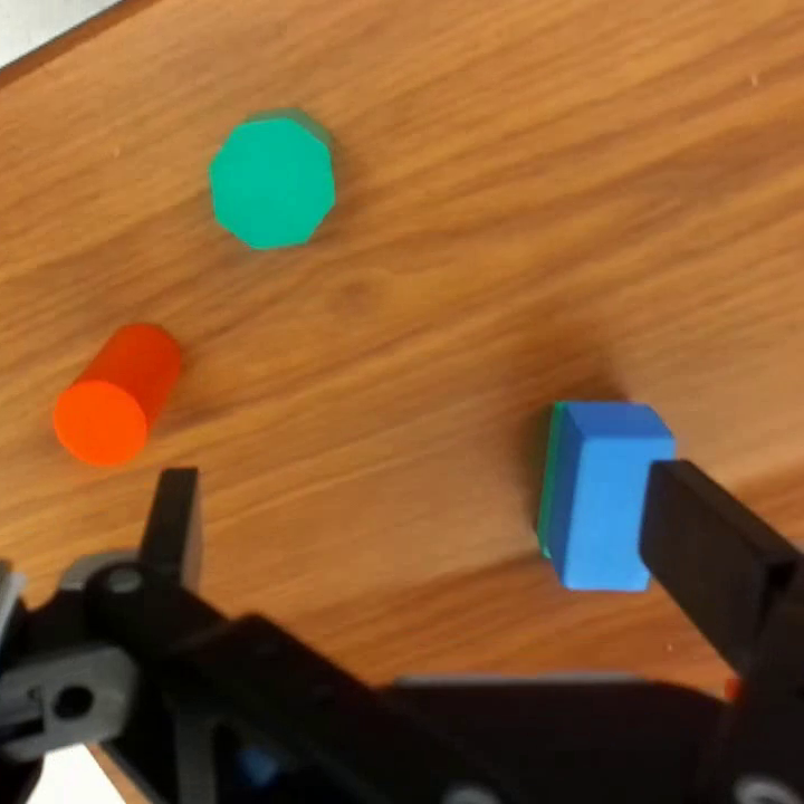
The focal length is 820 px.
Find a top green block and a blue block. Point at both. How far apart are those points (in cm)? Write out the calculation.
Top green block: pixel (269, 171), depth ≈ 24.4 cm
Blue block: pixel (612, 439), depth ≈ 26.5 cm
Gap across the image ≈ 13.7 cm
Depth gap = 26.5 − 24.4 = 2.1 cm
Total distance = √(gap across the image² + depth gap²) = √(13.7² + 2.1²) = 13.9 cm
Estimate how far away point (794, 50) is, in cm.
25.4
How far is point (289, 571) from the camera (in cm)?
35.2
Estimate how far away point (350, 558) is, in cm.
34.6
